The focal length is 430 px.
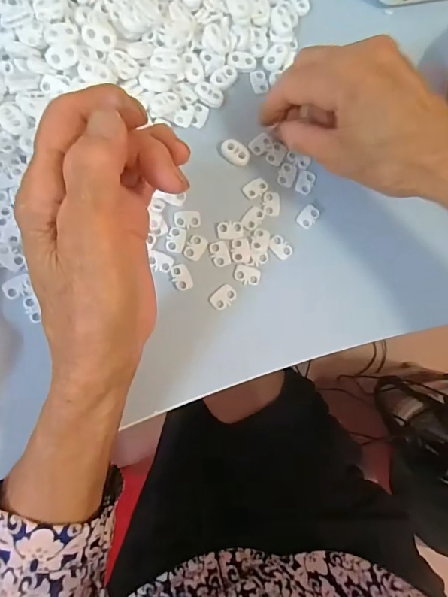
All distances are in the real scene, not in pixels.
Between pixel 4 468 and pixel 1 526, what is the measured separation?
0.037 m

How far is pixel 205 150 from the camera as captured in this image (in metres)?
0.308

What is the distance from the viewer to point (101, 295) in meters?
0.171

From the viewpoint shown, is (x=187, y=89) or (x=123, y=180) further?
(x=187, y=89)

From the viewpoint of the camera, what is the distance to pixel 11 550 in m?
0.222

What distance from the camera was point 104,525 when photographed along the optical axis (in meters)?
0.252

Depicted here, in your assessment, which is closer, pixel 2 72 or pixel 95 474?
pixel 95 474

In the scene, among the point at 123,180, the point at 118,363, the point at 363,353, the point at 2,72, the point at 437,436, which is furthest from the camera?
the point at 363,353

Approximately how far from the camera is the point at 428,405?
74.8cm

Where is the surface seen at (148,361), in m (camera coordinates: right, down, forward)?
(-0.049, 0.041, 0.277)

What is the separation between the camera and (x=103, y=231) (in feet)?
0.550

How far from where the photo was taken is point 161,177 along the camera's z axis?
7.59 inches

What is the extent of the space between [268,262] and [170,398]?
0.116 m

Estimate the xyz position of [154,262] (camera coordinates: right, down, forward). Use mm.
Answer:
(-47, -24, 288)

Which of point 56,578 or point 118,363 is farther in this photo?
point 56,578

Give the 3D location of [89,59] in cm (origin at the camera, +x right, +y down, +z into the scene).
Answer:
(-8.9, -15.8, 28.2)

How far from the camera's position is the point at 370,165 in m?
0.242

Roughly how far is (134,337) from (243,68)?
0.236 metres

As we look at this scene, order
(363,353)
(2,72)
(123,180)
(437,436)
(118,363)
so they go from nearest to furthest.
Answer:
1. (118,363)
2. (123,180)
3. (2,72)
4. (437,436)
5. (363,353)

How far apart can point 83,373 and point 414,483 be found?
2.285ft

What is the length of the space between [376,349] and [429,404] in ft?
1.124

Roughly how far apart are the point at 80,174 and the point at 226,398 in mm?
330

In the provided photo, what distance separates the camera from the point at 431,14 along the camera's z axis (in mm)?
355
